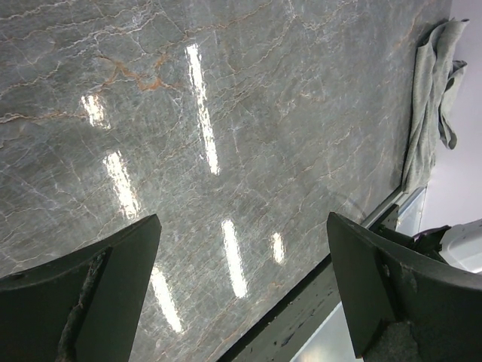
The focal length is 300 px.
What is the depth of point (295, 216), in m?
0.359
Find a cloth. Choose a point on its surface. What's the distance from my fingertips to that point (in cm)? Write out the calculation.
Where the fingertips would meet: at (241, 219), depth ~ 14.9 cm
Cloth: at (437, 78), depth ~ 52.8 cm
Ahead = object depth - fingertip depth = 52.8 - 14.9 = 37.9 cm
Right of the fingertips ~ 35.1 cm
Down from the fingertips ~ -20.6 cm
Distance = sqrt(ahead**2 + right**2 + down**2) = sqrt(37.9**2 + 35.1**2 + (-20.6)**2) = 55.6 cm
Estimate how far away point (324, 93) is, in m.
0.334
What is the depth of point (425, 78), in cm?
51.0
